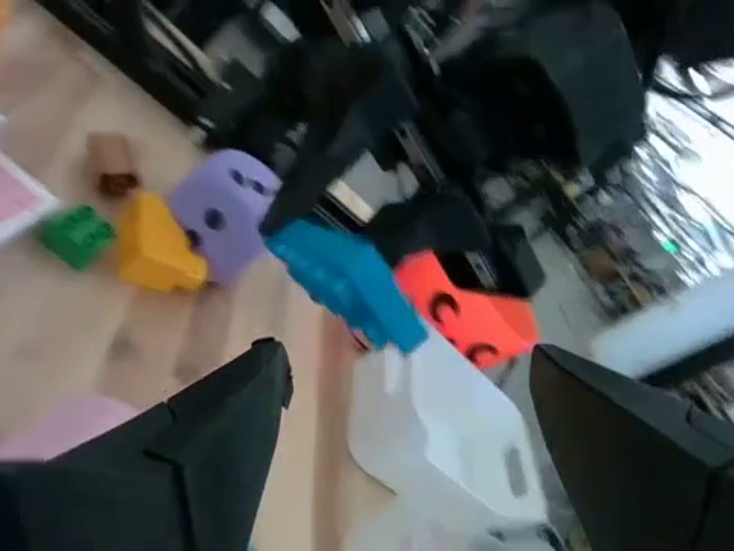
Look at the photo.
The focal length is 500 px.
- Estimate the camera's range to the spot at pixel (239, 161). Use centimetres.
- 39.0 cm
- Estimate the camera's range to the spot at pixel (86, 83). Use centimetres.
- 42.8 cm
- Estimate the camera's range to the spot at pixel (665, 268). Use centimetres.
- 413.6 cm
